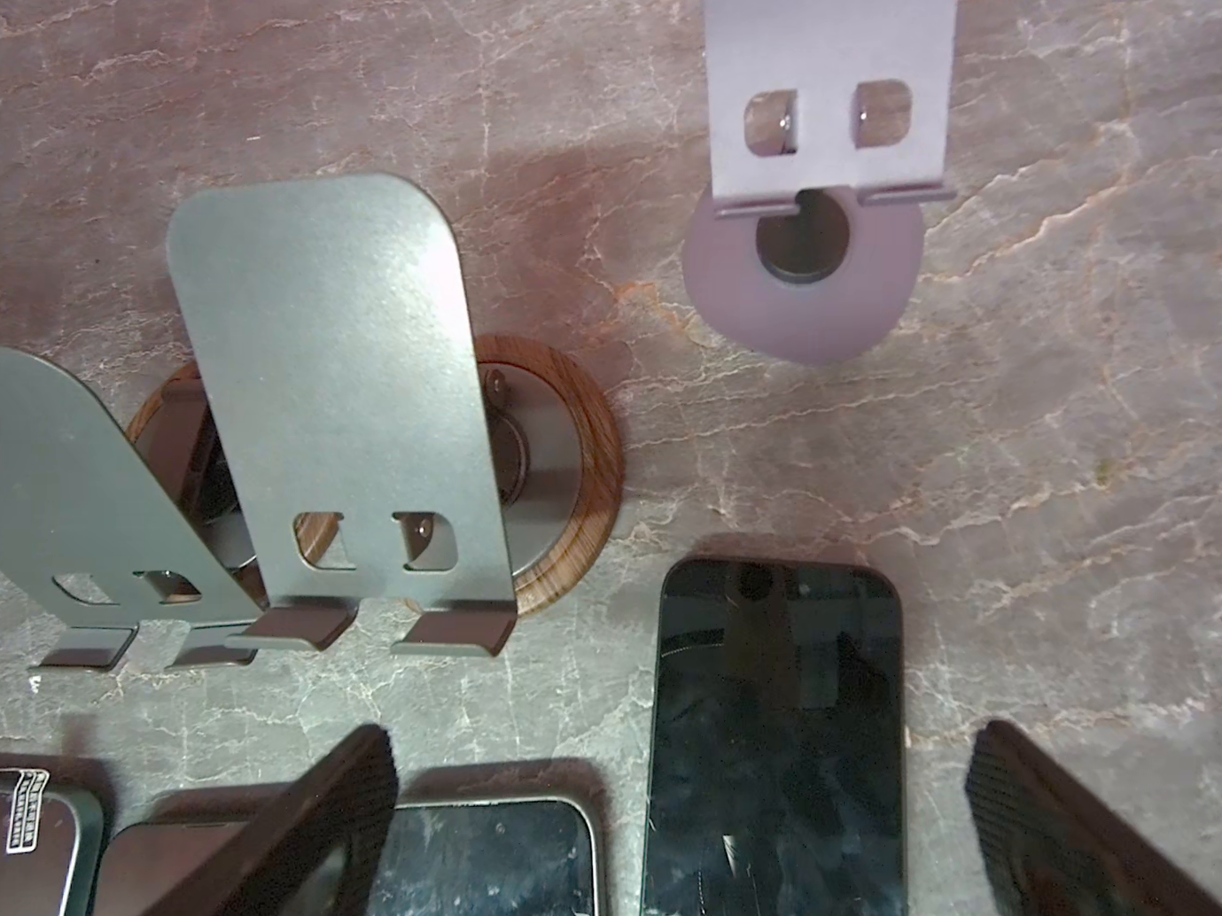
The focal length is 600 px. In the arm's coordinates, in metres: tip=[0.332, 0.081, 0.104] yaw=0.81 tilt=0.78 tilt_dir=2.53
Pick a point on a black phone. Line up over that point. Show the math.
Black phone: pixel (771, 759)
Going straight down, the gripper lands at: (710, 696)
Gap right in the image ≈ 0.017 m
Gap up in the image ≈ -0.015 m
Image right, in the arm's axes = (cos(yaw), sin(yaw)) = (cos(0.81), sin(0.81)) = (0.689, 0.724)
Image up, in the arm's axes = (-sin(yaw), cos(yaw)) = (-0.724, 0.689)
Move = gap right * image right + gap up * image up = 0.017 * (0.689, 0.724) + (-0.015) * (-0.724, 0.689) = (0.023, 0.002) m
Target = tip + move = (0.332, 0.081) + (0.023, 0.002) = (0.355, 0.083) m
Distance to move = sqrt(0.023^2 + 0.002^2) = 0.023 m
Lined up before moving (within 0.02 m)? 0.023 >= 0.02, so no
